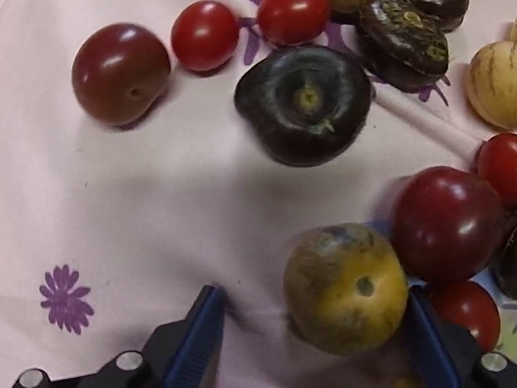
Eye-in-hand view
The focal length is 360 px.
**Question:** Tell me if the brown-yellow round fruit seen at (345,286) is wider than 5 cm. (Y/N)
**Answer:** N

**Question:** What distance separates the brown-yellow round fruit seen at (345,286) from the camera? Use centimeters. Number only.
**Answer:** 10.2

